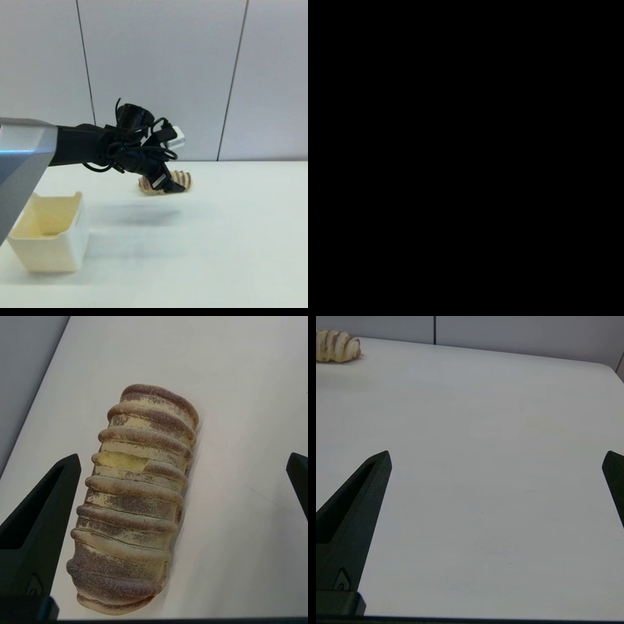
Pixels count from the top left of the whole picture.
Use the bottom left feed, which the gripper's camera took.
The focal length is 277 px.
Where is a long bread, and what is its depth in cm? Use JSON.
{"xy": [138, 496], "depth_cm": 16.4}
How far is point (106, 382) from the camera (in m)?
0.243
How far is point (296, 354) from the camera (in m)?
0.209
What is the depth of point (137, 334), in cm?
24.5
